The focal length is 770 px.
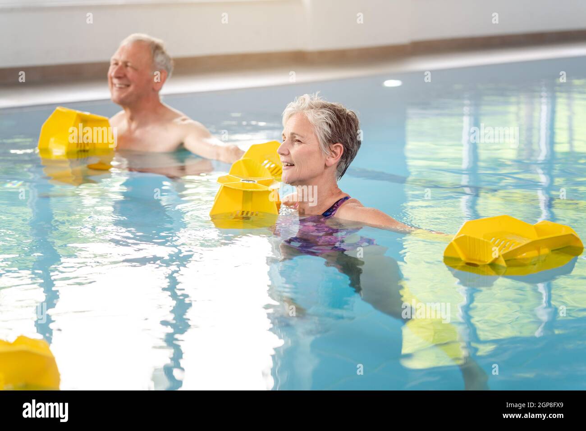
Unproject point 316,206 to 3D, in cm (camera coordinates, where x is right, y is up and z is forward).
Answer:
(11, 5, 378)

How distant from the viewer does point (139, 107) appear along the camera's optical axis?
571 centimetres

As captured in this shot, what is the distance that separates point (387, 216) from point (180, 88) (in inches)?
247

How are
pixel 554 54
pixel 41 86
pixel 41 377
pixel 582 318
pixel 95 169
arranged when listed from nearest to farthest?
pixel 41 377 → pixel 582 318 → pixel 95 169 → pixel 41 86 → pixel 554 54

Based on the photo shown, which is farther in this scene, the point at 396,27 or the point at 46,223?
the point at 396,27

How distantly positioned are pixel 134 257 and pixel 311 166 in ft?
3.00

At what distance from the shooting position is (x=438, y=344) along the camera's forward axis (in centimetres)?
264

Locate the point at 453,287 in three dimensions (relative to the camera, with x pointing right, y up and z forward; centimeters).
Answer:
(66, -30, 316)

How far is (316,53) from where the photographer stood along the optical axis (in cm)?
1170

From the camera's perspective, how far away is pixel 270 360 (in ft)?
8.36

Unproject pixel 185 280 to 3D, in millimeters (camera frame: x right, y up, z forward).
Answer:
(-456, -276, 3260)

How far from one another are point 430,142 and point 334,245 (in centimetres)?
290

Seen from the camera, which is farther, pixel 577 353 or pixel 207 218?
pixel 207 218

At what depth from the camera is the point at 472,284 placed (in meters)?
3.17

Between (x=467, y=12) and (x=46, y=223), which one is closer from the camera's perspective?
(x=46, y=223)

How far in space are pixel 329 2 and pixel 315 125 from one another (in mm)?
8534

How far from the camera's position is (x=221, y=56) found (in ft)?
37.6

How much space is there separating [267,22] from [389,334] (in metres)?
9.48

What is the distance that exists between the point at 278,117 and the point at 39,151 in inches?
94.7

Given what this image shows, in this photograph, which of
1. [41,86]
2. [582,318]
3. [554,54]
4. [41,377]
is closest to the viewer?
[41,377]

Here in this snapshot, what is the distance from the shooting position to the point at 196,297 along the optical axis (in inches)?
121

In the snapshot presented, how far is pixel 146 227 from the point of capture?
402 centimetres
